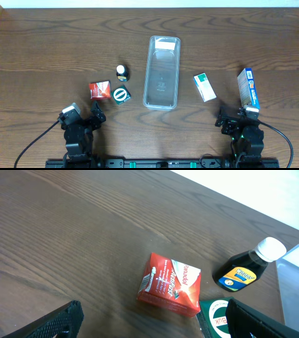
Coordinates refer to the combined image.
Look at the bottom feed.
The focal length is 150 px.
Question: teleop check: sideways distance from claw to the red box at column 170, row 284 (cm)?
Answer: right: 2.8 centimetres

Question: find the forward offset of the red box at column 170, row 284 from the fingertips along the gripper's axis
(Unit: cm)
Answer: 10.1 centimetres

